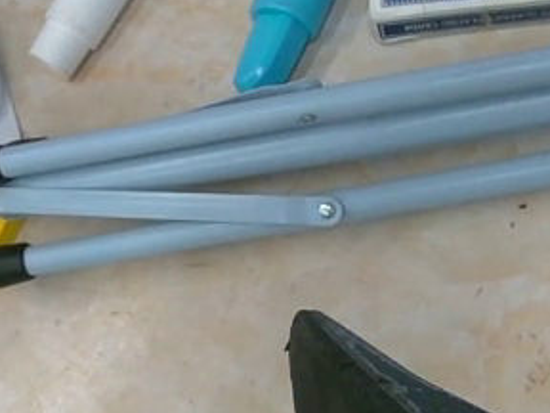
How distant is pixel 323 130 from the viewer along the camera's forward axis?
326 mm

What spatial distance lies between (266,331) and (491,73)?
0.429 ft

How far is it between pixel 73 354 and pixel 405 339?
0.143 m

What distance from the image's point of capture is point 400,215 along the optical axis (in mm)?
348

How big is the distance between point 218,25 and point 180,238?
121 mm

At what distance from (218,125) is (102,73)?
4.65 inches

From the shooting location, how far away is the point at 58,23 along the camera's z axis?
1.306 feet

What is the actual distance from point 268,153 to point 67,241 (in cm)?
9.4

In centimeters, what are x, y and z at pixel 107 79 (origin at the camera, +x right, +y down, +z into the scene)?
(-8.5, -6.4, 41.1)

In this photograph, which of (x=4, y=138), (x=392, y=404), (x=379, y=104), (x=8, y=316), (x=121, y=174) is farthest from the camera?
(x=4, y=138)

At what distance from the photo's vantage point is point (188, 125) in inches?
12.75

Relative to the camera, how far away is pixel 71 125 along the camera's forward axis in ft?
1.333

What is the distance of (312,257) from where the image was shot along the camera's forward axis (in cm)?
35.1

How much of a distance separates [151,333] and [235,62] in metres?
0.134

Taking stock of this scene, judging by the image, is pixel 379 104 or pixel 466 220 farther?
pixel 466 220

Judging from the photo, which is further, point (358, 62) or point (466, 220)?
point (358, 62)

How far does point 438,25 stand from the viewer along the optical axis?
0.364m

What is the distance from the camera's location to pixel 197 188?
358 mm

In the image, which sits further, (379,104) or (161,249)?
(161,249)

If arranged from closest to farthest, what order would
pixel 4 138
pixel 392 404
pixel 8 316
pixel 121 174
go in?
1. pixel 392 404
2. pixel 121 174
3. pixel 8 316
4. pixel 4 138

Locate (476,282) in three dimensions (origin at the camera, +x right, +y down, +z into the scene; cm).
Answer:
(7.4, 2.9, 33.1)

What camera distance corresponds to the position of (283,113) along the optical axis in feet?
1.040

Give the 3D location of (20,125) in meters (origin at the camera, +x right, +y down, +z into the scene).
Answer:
(-0.132, -0.042, 0.414)
